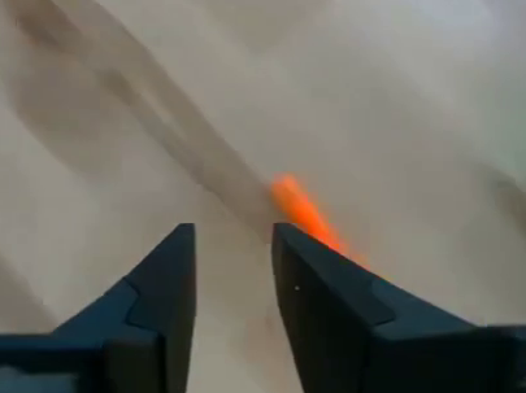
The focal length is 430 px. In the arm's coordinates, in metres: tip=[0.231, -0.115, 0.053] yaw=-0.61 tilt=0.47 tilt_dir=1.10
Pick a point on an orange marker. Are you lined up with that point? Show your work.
Orange marker: at (305, 218)
Going straight down, the gripper lands at: (237, 234)
Gap right in the picture ≈ 0.027 m
Gap up in the picture ≈ 0.007 m
Picture right, in the arm's axes = (cos(yaw), sin(yaw)) = (cos(-0.61), sin(-0.61)) = (0.820, -0.573)
Picture up, in the arm's axes = (-sin(yaw), cos(yaw)) = (0.573, 0.820)
Move = gap right * picture right + gap up * picture up = 0.027 * (0.820, -0.573) + 0.007 * (0.573, 0.820) = (0.026, -0.010) m
Target = tip + move = (0.231, -0.115) + (0.026, -0.010) = (0.257, -0.125) m
Distance to move = sqrt(0.026^2 + (-0.010)^2) = 0.028 m
Lined up (within 0.02 m)? 0.028 >= 0.02, so no
